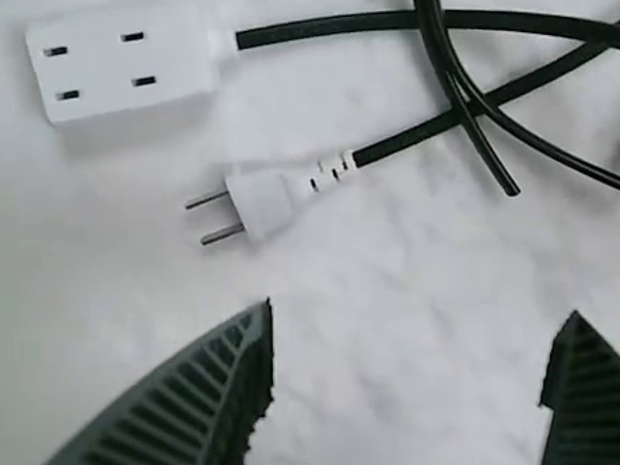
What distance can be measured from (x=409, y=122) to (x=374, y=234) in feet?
0.123

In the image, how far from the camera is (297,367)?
0.725 feet

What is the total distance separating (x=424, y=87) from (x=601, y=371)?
0.107 meters

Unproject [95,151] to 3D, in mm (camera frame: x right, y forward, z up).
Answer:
(-69, 203, 26)

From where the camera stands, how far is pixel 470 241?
0.657 feet

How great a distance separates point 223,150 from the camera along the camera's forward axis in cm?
19.9

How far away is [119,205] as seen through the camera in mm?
208

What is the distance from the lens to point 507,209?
0.196 m

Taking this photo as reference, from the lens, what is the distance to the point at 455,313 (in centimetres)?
20.9

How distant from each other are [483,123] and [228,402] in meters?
0.124

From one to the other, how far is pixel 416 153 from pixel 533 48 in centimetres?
4.5

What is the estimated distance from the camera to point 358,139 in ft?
0.634

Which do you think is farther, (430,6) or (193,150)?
(193,150)

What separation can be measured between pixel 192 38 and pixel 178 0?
0.011 m

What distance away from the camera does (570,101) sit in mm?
183

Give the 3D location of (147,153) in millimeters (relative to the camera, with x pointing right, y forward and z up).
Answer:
(-52, 202, 25)

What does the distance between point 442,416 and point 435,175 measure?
0.086 meters

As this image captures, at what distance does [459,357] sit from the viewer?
21.3cm

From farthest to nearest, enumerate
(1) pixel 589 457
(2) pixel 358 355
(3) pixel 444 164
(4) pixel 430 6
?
(2) pixel 358 355
(3) pixel 444 164
(4) pixel 430 6
(1) pixel 589 457

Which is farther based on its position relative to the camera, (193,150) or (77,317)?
(77,317)

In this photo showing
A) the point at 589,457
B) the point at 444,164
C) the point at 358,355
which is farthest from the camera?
the point at 358,355

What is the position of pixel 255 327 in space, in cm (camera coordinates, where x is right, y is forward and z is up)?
(-1.0, 11.9, -1.8)

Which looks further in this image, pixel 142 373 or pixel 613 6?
pixel 142 373
